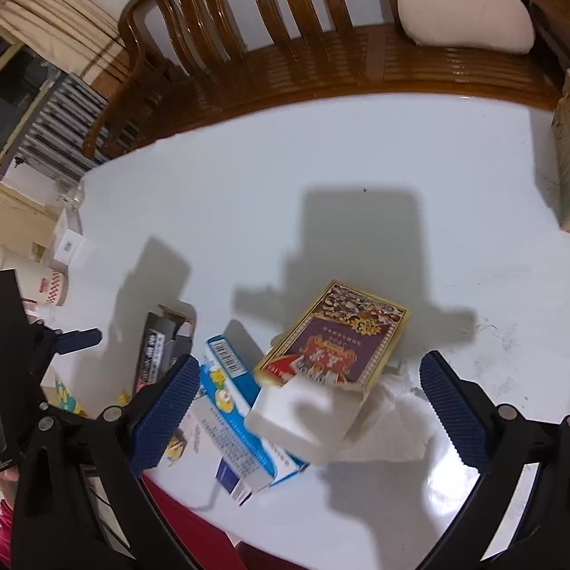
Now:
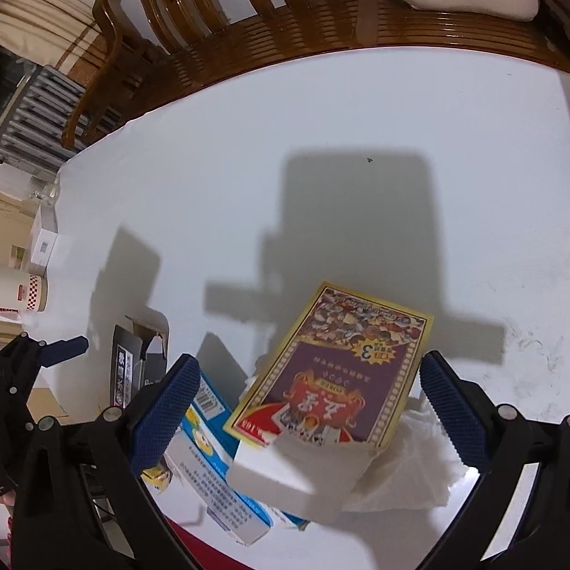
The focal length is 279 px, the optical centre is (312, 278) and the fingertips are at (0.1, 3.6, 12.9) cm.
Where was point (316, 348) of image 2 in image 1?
[325, 321]
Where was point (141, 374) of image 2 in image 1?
[170, 353]
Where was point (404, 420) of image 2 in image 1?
[385, 381]
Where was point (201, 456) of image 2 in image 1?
[220, 416]
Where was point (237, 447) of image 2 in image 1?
[257, 395]
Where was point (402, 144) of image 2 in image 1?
[396, 182]
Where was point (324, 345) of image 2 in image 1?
[330, 320]
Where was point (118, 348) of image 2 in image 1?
[149, 331]
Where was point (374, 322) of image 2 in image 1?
[367, 309]
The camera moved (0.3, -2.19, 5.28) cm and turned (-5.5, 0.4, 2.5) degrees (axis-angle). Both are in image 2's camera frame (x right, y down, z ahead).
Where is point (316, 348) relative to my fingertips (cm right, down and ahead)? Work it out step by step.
Match in image 1: (325, 321)
Lens distortion: small
Corrected for the turn = (325, 321) rotated by (5.5, -0.4, -2.5) degrees = (324, 293)
Shift in y = 293 - 348 = -55 px
Pixels from centre = 293 - 278 = 15 px
Depth = (focal length * move down - pixels from centre * move ahead) / shift = (279 * (-2.19) - 15 * 5.28) / (-55) = (-611.01 - 79.2) / (-55) = -690.21 / (-55) = 12.5 cm
Right of the camera = (x - centre x) * depth / focal length = (316 - 312) * 12.5 / 279 = 0.2 cm
Down from the camera = (y - centre y) * depth / focal length = (348 - 278) * 12.5 / 279 = 3.1 cm
Offset = (right, down, depth) - fingertips = (0.2, 3.1, 12.5) - (0.1, 3.6, 12.9) = (0.1, -0.5, -0.4) cm
Is that point where the fingertips would close? yes
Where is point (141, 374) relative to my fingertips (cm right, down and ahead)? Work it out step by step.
Match in image 1: (170, 353)
Lens distortion: too large to triangulate
Depth: about 17.1 cm
Right of the camera: about -12.8 cm
Down from the camera: about 7.2 cm
Offset = (right, down, depth) - fingertips = (-12.8, 7.2, 17.1) - (0.1, 3.6, 12.9) = (-12.9, 3.6, 4.2) cm
Is that point where the fingertips would close? no
